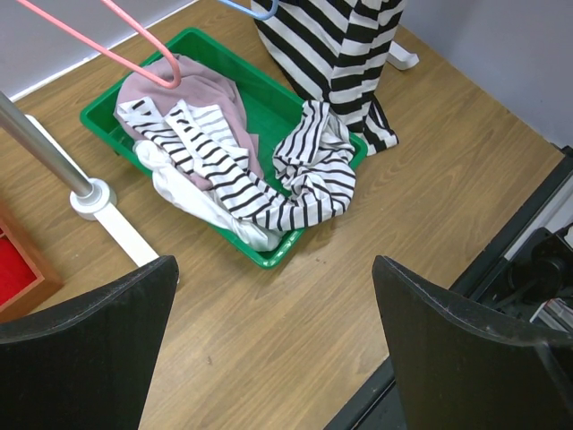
am i right that pixel (171,77) is further from camera than pixel (277,215)
yes
Distance of pixel (53,361) relative to the green tray near (98,112) (cm)?
55.2
Tell me how far into the scene the green tray near (98,112) sits, measured from the camera. Give it in cm.
53.0
How far is pixel (53,361) from me, looking through this camera (cm)?
7.2
